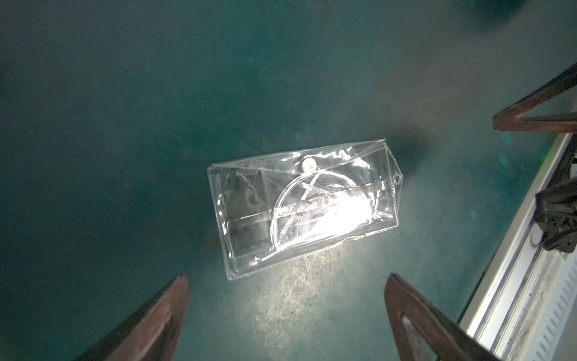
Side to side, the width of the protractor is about 5.9 cm.
